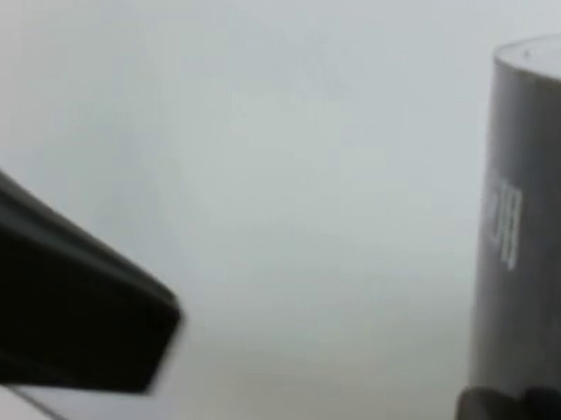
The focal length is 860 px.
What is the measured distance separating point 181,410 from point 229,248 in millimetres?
173

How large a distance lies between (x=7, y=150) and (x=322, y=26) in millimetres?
338

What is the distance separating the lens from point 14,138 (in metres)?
0.680

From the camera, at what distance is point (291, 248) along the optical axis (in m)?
0.543

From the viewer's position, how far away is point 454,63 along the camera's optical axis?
0.430m

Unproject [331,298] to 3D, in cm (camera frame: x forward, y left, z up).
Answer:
(53.8, -3.1, -5.5)

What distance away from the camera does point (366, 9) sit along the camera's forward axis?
44.7cm

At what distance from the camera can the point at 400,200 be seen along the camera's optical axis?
0.480 meters

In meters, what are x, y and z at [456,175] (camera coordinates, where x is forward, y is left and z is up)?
(0.453, -0.090, 0.018)

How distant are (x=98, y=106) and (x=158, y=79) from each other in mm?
69

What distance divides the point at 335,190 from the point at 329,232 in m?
0.030

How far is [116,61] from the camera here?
0.576m

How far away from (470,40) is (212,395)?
0.345 m

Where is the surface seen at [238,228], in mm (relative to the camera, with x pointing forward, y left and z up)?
(565, 28, -12)

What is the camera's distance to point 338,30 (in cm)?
46.2

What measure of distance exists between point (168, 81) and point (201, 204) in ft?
0.280

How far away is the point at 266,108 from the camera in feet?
1.681

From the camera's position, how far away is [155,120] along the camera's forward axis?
1.881ft

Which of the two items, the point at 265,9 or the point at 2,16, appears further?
the point at 2,16

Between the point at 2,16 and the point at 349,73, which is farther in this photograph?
the point at 2,16
